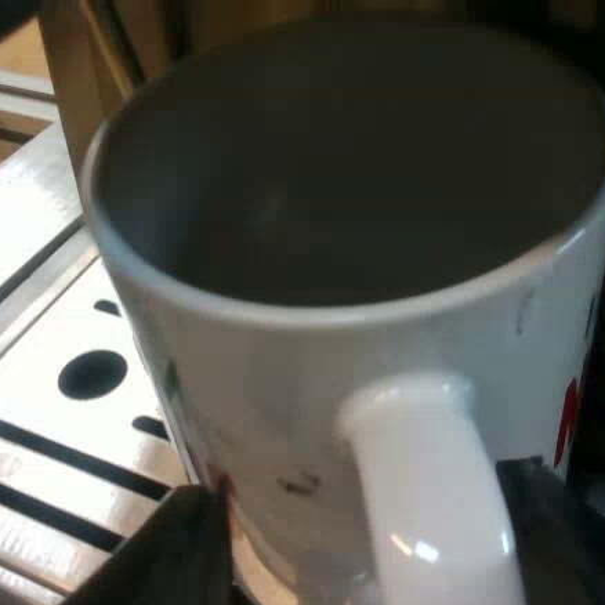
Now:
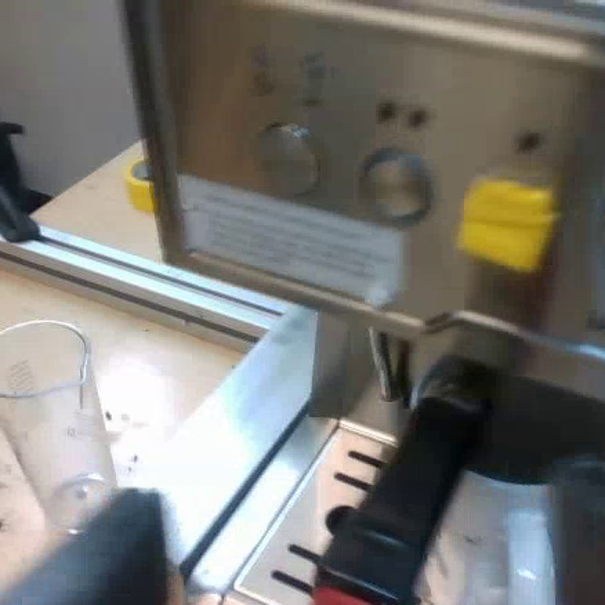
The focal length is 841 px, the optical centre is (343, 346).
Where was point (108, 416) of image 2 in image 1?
out of view
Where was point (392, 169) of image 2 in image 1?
out of view
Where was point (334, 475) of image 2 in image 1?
[96, 308]
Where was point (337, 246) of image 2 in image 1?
out of view
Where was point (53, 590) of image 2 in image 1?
out of view
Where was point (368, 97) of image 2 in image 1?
out of view
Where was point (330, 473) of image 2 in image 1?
[90, 304]
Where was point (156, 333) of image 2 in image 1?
out of view
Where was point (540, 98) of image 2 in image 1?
out of view
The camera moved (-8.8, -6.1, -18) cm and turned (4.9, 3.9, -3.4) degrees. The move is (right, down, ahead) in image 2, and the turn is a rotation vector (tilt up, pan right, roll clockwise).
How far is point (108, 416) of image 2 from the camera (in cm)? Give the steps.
Same point in image 1: out of view, so can't triangulate
Depth ≈ 53.8 cm
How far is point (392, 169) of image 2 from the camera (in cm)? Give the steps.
Same point in image 1: out of view, so can't triangulate
Depth ≈ 21.1 cm
